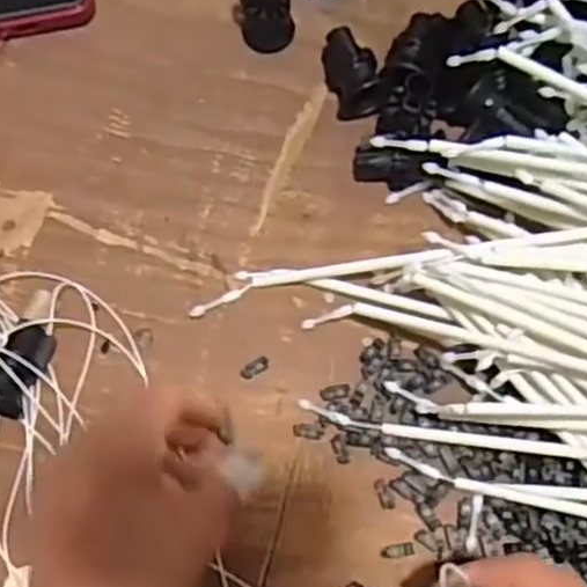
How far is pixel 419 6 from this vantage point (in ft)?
1.607

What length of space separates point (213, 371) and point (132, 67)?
18.3cm

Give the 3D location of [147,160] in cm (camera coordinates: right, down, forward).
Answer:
(-8.1, -7.3, 45.3)

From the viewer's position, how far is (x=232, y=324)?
425 mm

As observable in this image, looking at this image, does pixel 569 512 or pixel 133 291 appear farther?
pixel 133 291

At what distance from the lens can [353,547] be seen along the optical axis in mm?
387

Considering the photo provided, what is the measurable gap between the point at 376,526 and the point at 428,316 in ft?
0.352

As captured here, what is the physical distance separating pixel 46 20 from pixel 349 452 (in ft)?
0.968

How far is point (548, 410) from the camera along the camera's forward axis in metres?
0.394

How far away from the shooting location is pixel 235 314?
427mm

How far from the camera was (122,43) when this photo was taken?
1.552 feet

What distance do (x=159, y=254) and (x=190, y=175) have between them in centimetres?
4.9

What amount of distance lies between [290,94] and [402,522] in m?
0.244

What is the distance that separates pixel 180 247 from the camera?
438 millimetres

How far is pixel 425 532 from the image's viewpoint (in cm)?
39.1

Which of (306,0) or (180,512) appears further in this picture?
(306,0)

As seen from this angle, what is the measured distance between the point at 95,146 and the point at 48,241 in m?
0.061

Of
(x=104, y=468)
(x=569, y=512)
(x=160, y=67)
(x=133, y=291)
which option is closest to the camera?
(x=104, y=468)

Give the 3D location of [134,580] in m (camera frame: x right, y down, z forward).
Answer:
(-0.059, 0.107, 0.296)

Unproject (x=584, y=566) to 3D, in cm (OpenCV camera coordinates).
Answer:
(13.9, 13.1, 38.6)

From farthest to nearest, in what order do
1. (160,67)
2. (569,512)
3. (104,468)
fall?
1. (160,67)
2. (569,512)
3. (104,468)

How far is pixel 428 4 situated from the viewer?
0.491 meters

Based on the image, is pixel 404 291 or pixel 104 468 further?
pixel 404 291
